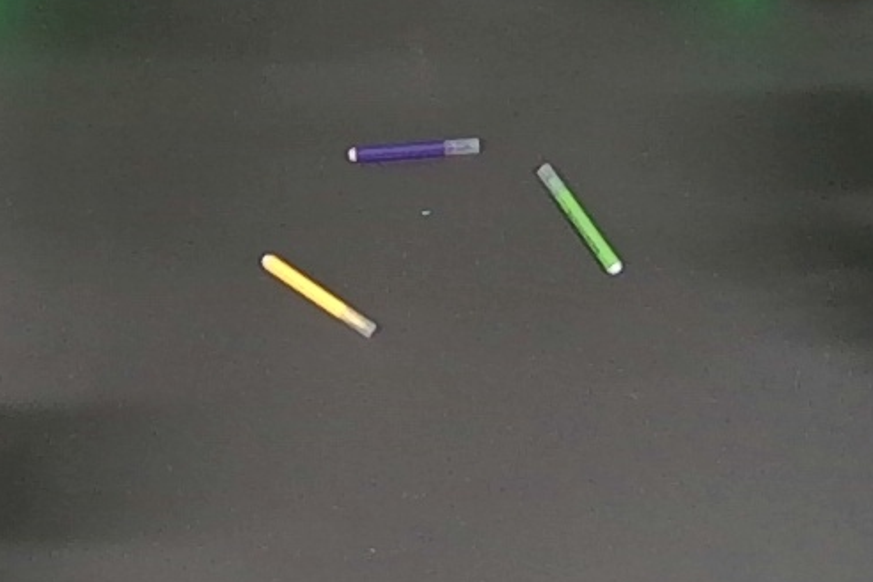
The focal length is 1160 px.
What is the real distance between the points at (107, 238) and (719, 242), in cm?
60.5
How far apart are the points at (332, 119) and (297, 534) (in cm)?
43.2
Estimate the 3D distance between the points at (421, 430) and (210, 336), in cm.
22.4
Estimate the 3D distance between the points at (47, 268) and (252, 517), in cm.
32.9
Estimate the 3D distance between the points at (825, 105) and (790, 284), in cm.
20.6
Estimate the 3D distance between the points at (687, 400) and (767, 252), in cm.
17.5
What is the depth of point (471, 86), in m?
1.203
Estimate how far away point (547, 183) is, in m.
1.156
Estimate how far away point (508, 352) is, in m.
1.104
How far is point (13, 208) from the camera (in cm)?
117.8
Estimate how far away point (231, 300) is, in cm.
113.0
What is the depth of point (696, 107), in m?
1.182
